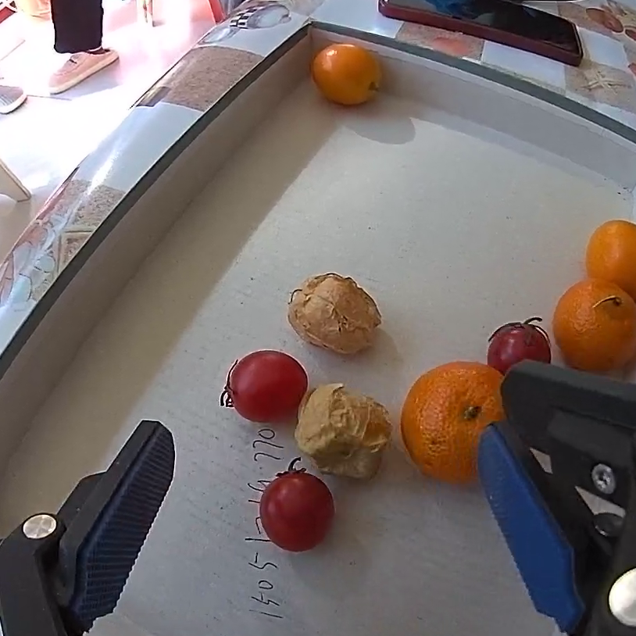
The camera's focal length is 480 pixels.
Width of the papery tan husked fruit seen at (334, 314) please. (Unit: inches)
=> The estimated width of the papery tan husked fruit seen at (334, 314) is 1.2 in.
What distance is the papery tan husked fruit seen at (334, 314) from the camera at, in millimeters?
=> The estimated depth of the papery tan husked fruit seen at (334, 314) from the camera is 154 mm.
